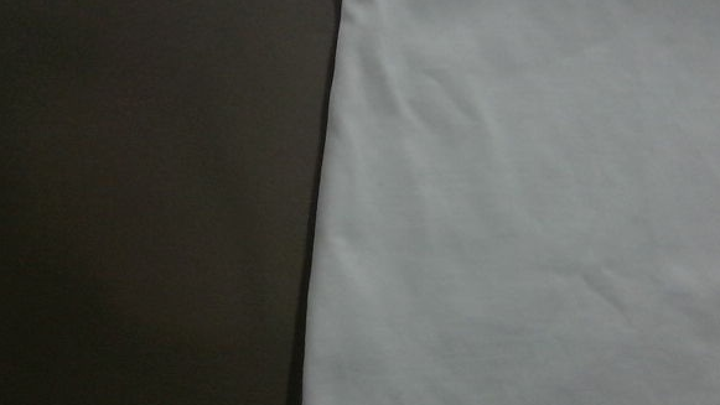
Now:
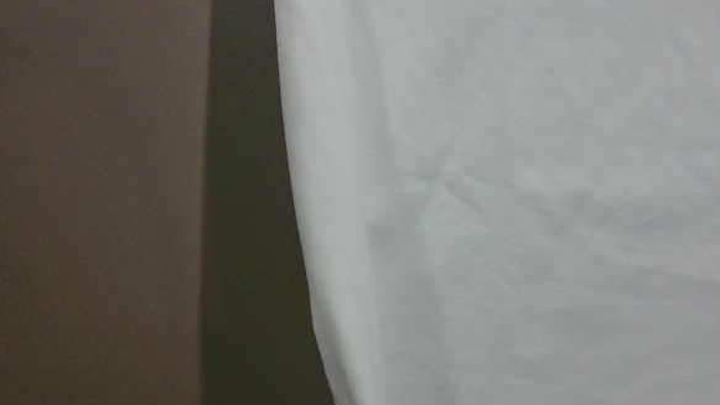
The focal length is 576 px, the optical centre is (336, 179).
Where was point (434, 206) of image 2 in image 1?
[573, 302]
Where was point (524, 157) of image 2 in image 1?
[671, 249]
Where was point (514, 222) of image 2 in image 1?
[661, 322]
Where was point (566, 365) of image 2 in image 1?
out of view
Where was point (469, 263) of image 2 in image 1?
[612, 369]
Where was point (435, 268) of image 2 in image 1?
[575, 374]
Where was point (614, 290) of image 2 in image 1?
out of view
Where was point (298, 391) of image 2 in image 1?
out of view
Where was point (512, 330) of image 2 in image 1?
out of view
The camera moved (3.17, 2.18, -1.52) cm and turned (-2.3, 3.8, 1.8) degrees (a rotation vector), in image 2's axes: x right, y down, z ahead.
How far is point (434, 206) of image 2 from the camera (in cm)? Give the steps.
Match in image 1: (573, 302)
Lens distortion: small
Without the rotation = (573, 302) rotated by (2.3, -3.8, -1.8) degrees = (531, 269)
Parallax in x = 531 - 434 = 97 px
Pixels from centre = 531 - 336 = 195 px
Depth = (focal length * move right - pixels from centre * move ahead) / parallax = (576 * 3.17 - 195 * (-1.52)) / 97 = (1825.92 - (-296.4)) / 97 = 2122.32 / 97 = 21.9 cm
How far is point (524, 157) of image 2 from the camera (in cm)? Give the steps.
Match in image 1: (671, 249)
Lens distortion: small
Without the rotation = (671, 249) rotated by (2.3, -3.8, -1.8) degrees = (622, 214)
Parallax in x = 622 - 524 = 98 px
Pixels from centre = 622 - 336 = 286 px
Depth = (focal length * move right - pixels from centre * move ahead) / parallax = (576 * 3.17 - 286 * (-1.52)) / 98 = (1825.92 - (-434.72)) / 98 = 2260.64 / 98 = 23.1 cm
